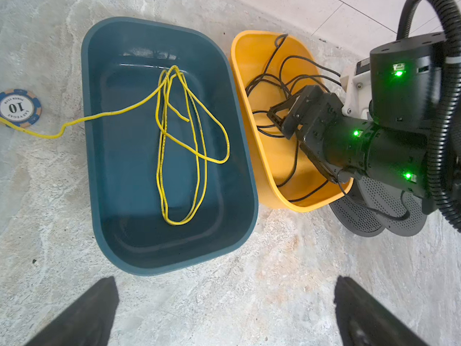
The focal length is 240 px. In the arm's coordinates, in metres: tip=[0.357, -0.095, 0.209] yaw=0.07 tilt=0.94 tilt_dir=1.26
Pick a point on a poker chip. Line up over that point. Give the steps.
Poker chip: pixel (16, 108)
Spot straight below the gripper: (149, 273)
Gap right in the image: about -0.135 m
Gap up in the image: about 0.143 m
Image right, in the arm's axes = (cos(yaw), sin(yaw)) = (cos(0.07), sin(0.07)) = (0.998, 0.070)
Image up, in the arm's axes = (-sin(yaw), cos(yaw)) = (-0.070, 0.998)
Move = gap right * image right + gap up * image up = -0.135 * (0.998, 0.070) + 0.143 * (-0.070, 0.998) = (-0.145, 0.133) m
New position = tip + move = (0.357, -0.095) + (-0.145, 0.133) = (0.212, 0.038) m
Distance to move = sqrt((-0.145)^2 + 0.133^2) = 0.197 m
Already lined up (within 0.02 m)? 0.197 >= 0.02, so no
